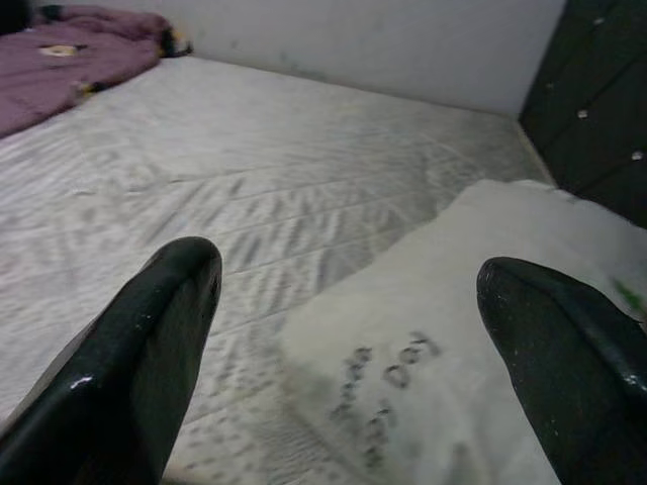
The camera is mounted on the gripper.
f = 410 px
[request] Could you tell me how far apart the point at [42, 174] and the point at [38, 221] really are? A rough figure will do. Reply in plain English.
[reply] Best guess: 16 centimetres.
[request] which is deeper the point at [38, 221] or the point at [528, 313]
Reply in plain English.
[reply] That would be the point at [38, 221].
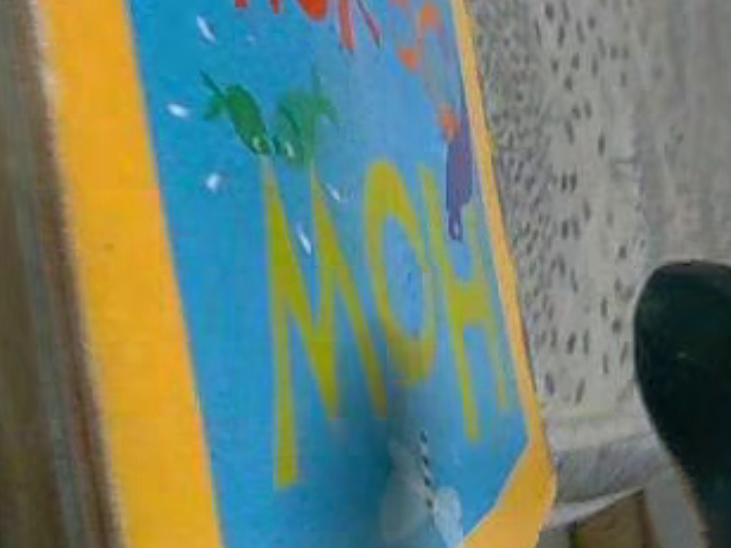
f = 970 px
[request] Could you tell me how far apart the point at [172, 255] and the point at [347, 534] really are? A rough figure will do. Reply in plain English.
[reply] Best guess: 4 centimetres.
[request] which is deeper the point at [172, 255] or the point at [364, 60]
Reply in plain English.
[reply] That would be the point at [364, 60].
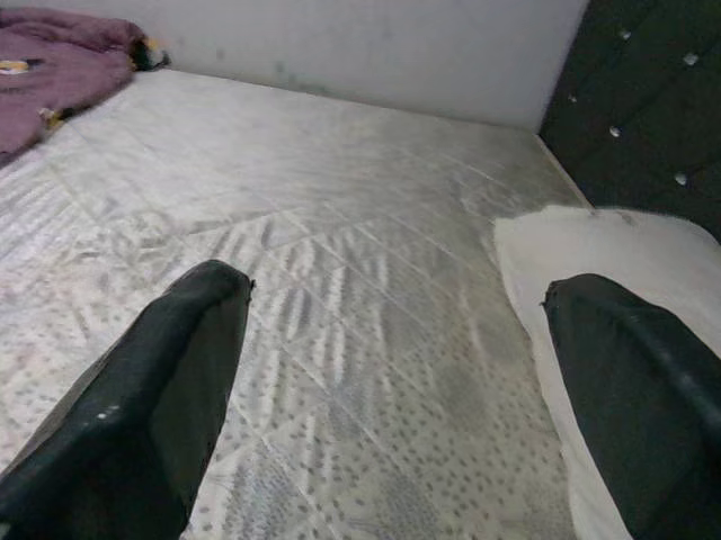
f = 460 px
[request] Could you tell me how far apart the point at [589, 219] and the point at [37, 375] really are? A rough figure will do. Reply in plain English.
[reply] Best guess: 78 centimetres.
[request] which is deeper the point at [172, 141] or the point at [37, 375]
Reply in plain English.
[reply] That would be the point at [172, 141].
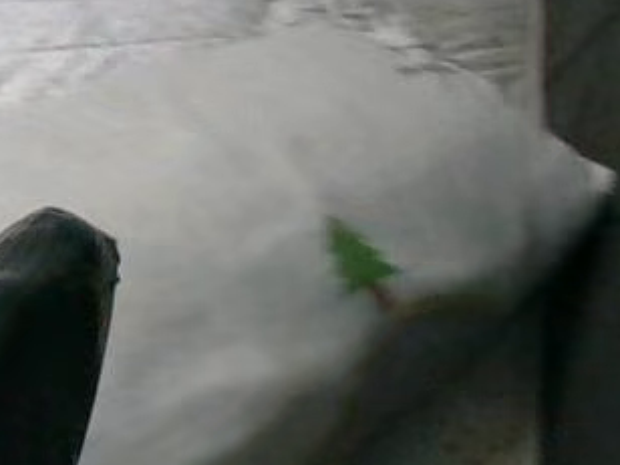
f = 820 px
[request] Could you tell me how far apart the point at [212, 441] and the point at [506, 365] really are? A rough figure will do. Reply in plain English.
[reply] Best guess: 30 centimetres.
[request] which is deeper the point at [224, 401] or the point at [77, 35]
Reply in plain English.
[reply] That would be the point at [77, 35].
